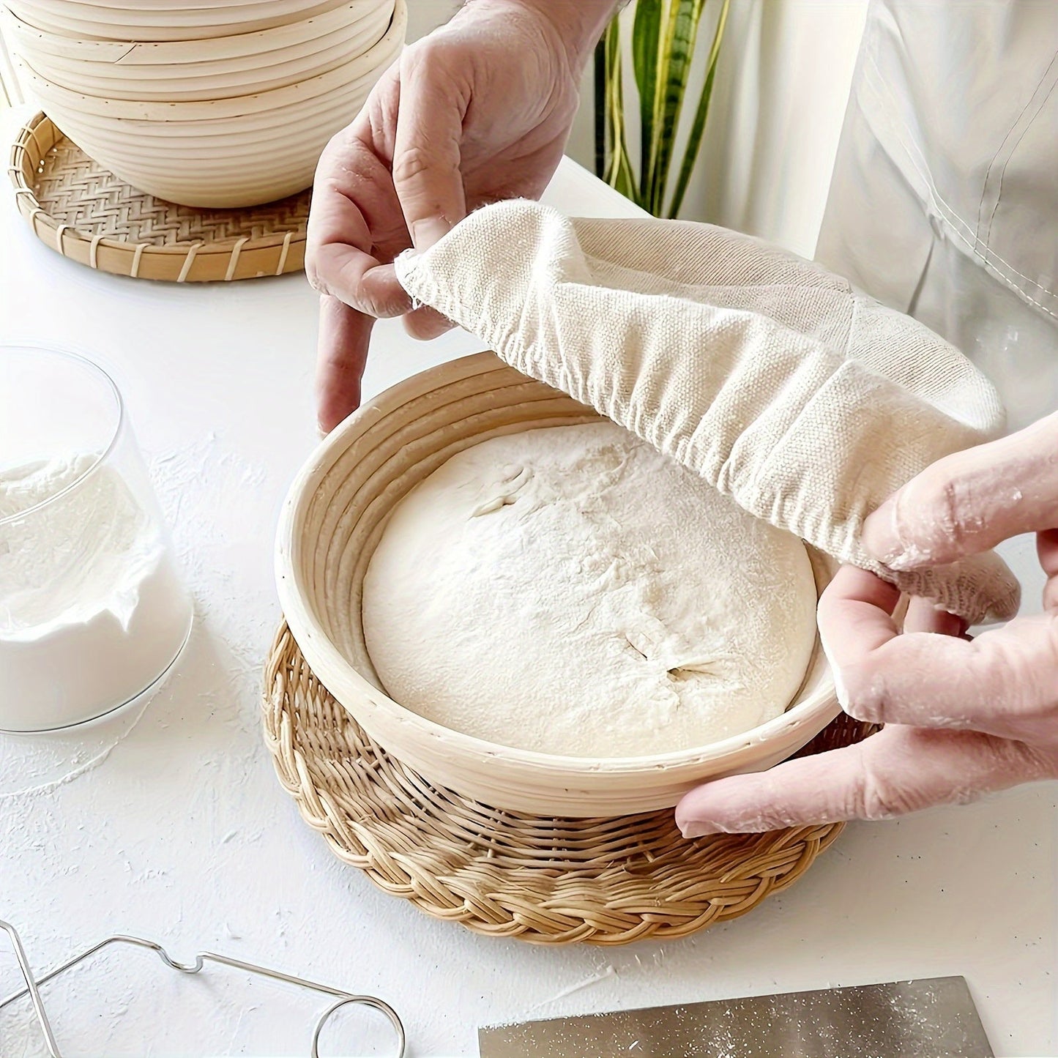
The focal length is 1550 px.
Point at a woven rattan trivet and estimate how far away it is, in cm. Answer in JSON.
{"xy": [514, 848], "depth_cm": 55.5}
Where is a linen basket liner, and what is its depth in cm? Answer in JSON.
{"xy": [730, 370], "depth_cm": 51.1}
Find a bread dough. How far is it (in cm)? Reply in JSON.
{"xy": [585, 600], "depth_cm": 58.0}
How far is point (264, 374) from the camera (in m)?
0.798
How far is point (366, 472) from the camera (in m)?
0.633
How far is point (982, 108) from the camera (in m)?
0.636
